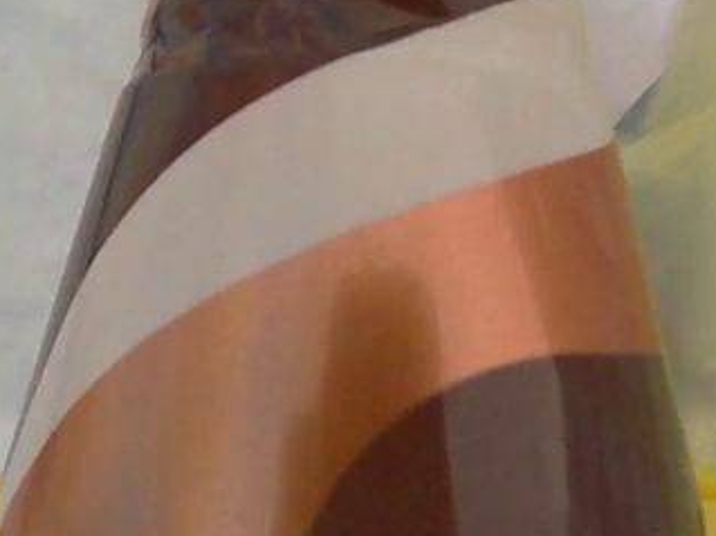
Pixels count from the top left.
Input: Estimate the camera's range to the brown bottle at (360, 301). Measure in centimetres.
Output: 5.8 centimetres.
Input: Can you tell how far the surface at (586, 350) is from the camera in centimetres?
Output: 6.2 centimetres.
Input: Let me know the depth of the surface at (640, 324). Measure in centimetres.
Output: 6.7 centimetres.
